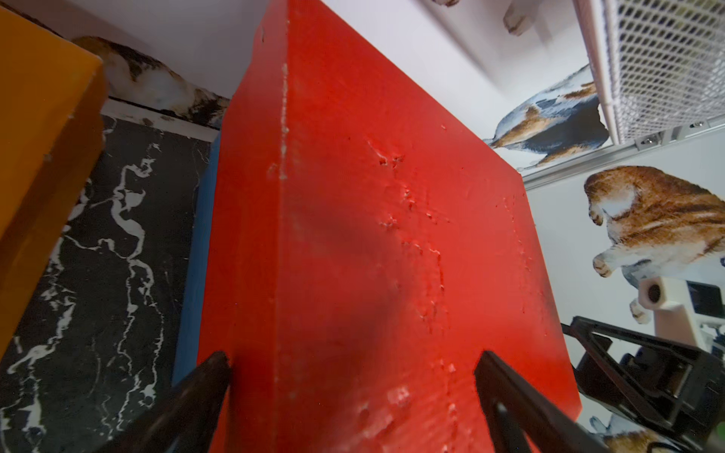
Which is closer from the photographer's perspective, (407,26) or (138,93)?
(407,26)

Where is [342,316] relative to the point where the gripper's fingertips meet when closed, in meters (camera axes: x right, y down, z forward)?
(-0.005, -0.017, 0.000)

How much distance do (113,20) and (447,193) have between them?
316 mm

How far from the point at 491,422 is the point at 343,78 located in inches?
5.82

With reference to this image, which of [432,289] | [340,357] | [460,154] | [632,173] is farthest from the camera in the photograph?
[632,173]

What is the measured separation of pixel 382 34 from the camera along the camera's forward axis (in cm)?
25.6

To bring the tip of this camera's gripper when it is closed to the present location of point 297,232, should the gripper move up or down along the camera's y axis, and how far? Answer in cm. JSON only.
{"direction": "up", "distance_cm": 4.7}

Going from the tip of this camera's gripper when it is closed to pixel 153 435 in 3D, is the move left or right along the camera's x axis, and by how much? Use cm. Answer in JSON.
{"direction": "left", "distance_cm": 4.9}

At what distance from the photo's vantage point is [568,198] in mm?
621

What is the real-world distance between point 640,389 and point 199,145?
0.48 m

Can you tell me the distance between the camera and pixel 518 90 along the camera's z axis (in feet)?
1.20

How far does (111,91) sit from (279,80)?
288mm

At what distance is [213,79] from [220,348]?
28.7 cm

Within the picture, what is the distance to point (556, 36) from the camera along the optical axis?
11.33 inches

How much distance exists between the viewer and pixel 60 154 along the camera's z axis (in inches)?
5.81

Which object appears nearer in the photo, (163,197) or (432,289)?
(432,289)

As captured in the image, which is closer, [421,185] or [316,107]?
[316,107]

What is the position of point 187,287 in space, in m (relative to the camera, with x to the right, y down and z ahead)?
(-0.163, 0.061, 0.247)

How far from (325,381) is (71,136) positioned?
203 millimetres

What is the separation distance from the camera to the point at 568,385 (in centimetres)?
24.6

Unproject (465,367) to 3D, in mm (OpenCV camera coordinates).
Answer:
(61, 75, 140)

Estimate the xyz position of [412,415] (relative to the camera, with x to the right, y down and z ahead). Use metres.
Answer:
(0.024, 0.075, 0.104)

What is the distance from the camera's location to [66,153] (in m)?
0.16

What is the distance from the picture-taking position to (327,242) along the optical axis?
100 mm

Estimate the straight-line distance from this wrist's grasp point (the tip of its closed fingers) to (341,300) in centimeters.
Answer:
2.3

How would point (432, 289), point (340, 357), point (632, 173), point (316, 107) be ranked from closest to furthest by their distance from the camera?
1. point (340, 357)
2. point (316, 107)
3. point (432, 289)
4. point (632, 173)

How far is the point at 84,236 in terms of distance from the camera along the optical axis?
0.22 m
